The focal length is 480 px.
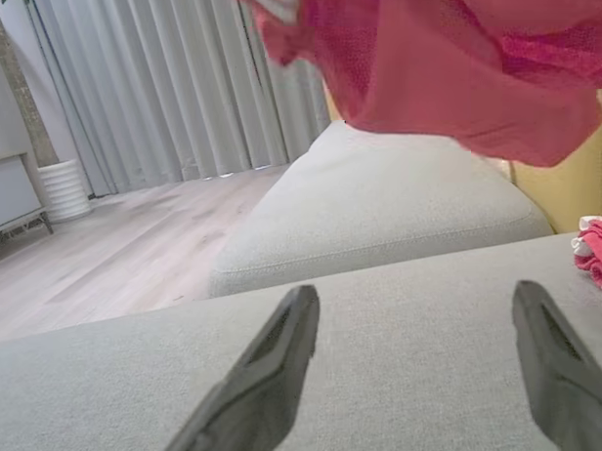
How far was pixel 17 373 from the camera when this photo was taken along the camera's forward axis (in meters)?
0.469

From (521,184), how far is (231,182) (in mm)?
3027

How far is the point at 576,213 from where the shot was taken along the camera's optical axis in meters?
0.639

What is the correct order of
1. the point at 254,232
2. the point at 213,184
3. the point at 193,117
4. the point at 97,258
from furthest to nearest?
the point at 193,117
the point at 213,184
the point at 97,258
the point at 254,232

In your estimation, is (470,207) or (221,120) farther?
(221,120)

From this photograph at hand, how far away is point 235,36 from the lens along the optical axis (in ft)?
12.736

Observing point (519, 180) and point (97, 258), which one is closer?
point (519, 180)

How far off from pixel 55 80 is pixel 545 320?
4658 millimetres

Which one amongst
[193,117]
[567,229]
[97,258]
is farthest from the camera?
[193,117]

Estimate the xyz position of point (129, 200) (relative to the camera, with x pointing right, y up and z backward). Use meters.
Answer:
(-1.230, 0.174, -3.900)

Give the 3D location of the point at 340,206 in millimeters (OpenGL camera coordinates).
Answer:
(68, 33, -837)

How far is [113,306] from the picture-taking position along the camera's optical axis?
1750mm

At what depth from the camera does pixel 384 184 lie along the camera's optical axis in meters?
0.930

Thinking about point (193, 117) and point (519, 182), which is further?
point (193, 117)

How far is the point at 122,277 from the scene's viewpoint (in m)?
2.045

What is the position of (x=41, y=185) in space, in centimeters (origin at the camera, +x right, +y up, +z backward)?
(-150.1, 22.4, -322.6)

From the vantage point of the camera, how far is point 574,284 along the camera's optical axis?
1.172ft

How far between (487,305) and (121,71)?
4.198 m

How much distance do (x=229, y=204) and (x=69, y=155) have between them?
6.081 ft

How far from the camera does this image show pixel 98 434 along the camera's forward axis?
1.103 ft

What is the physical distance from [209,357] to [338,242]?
36.7cm

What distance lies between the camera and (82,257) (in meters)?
2.518

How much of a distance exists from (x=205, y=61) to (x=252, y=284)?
3547 mm
